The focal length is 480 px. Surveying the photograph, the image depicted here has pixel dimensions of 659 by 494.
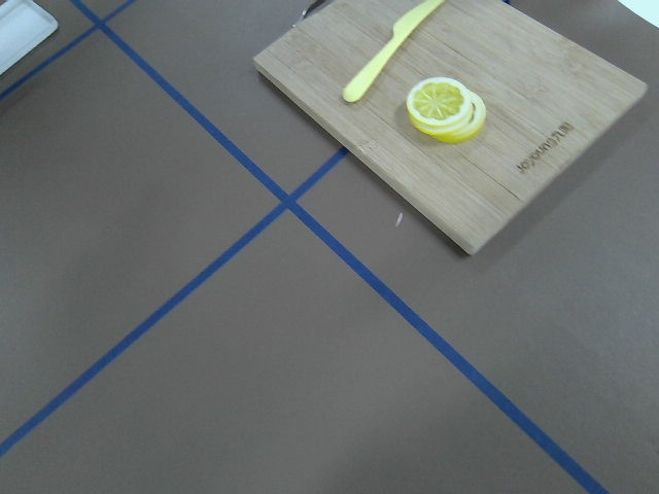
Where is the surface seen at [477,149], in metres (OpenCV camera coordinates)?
(0.138, -0.090, 0.448)

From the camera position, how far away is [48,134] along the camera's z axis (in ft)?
1.862

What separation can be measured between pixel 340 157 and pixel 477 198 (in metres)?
0.144

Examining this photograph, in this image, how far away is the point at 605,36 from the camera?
0.495m

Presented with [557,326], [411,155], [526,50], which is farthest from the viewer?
[526,50]

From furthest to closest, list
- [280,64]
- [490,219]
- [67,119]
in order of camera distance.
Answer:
[67,119] → [280,64] → [490,219]

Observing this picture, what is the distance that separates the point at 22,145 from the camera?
1.859 feet

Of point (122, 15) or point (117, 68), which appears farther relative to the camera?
point (122, 15)

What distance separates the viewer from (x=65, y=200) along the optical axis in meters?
0.523

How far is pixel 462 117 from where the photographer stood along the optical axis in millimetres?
442

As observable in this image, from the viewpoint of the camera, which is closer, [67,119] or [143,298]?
[143,298]

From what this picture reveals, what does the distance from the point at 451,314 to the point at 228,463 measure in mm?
221

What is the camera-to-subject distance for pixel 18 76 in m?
0.619

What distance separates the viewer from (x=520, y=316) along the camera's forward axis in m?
0.395

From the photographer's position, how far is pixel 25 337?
0.461 metres

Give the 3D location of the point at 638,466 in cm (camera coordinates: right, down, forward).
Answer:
(22.1, 15.9, 33.9)

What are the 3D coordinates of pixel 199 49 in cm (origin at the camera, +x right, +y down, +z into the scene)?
(-16.2, -24.1, 58.5)

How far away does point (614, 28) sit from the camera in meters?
0.498

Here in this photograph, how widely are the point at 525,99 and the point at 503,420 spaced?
0.299 meters

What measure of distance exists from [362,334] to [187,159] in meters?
0.274

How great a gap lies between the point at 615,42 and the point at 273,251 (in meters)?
0.412

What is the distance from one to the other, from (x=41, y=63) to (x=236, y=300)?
0.449 metres

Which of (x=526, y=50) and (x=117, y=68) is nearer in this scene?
(x=526, y=50)
